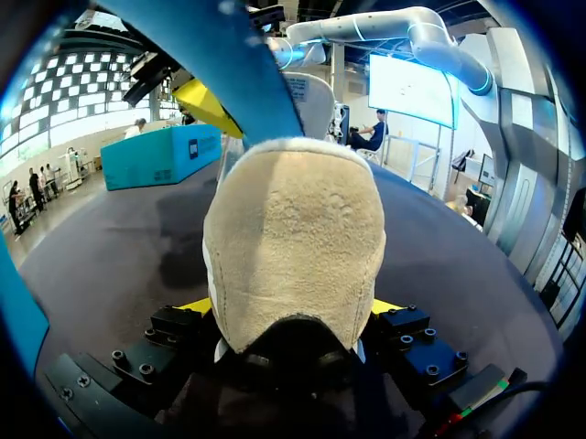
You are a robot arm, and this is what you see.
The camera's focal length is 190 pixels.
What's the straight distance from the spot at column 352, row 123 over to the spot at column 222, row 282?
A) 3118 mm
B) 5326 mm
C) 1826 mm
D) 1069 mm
B
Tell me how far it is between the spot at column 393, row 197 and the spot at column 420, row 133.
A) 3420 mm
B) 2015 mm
A
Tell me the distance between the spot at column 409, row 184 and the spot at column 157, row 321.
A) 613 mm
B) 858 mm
A
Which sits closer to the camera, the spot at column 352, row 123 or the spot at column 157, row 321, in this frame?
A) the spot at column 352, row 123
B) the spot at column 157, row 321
B
